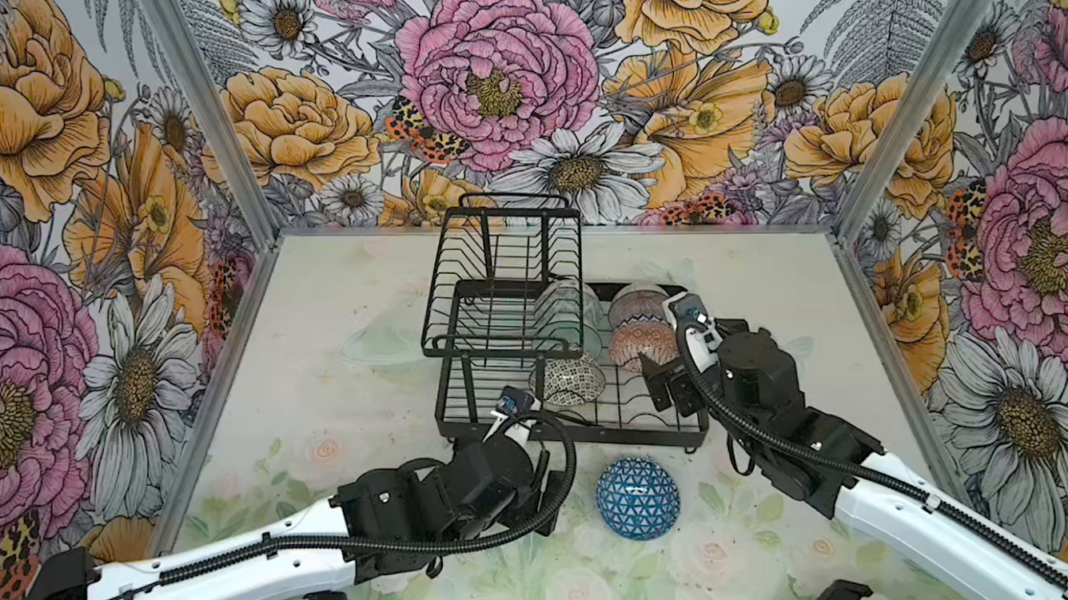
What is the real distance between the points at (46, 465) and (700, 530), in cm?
82.9
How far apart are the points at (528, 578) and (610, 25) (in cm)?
82.8
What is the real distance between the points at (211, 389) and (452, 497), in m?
0.719
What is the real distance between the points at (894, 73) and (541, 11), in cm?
60.3
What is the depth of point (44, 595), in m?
0.427
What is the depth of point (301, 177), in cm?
118.0
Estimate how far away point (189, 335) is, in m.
1.008
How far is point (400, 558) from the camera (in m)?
0.505
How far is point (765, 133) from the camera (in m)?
1.108
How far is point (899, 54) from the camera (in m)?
0.993
